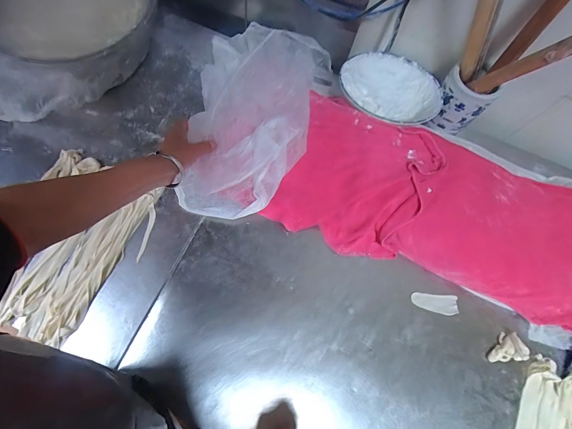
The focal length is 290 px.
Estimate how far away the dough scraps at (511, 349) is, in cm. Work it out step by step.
Edges: (486, 355), (530, 354)
Real size ≈ 7.9 cm
Apparent size = √((530 - 486)² + (355 - 354)²) = 44 px
Distance from the camera = focal length × real size / apparent size = 290 × 7.9 / 44 = 52.1 cm
